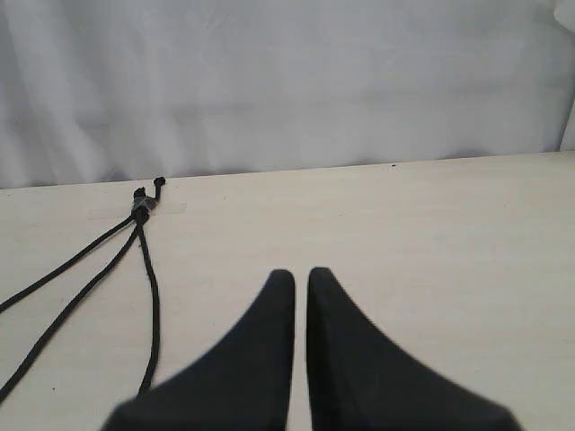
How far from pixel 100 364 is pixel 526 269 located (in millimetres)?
426

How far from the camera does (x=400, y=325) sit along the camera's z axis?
1.334ft

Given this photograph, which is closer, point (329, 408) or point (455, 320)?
point (329, 408)

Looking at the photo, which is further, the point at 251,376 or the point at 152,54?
the point at 152,54

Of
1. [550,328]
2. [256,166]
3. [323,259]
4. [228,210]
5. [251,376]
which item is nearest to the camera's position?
[251,376]

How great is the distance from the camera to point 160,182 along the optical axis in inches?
28.84

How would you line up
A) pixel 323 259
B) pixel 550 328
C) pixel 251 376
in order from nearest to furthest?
pixel 251 376
pixel 550 328
pixel 323 259

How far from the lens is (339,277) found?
0.474 m

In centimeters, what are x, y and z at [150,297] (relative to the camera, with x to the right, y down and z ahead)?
(-14.4, 10.6, 47.0)

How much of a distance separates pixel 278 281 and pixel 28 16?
0.719 m

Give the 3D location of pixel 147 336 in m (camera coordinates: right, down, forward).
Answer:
(-0.131, 0.131, 0.420)

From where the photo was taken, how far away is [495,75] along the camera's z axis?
2.232 ft

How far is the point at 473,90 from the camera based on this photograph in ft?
2.266

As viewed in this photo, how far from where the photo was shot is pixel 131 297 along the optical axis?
0.475m

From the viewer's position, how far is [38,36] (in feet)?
2.180

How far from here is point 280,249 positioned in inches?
21.06

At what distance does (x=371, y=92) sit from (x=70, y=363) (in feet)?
1.770

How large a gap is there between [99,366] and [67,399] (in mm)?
35

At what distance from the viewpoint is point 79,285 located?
0.501 meters

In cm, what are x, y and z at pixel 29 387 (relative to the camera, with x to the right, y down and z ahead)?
(-21.7, 16.0, 37.6)

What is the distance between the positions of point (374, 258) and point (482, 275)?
0.112 m

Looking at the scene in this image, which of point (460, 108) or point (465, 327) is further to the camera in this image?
point (460, 108)

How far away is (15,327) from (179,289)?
16.1 cm
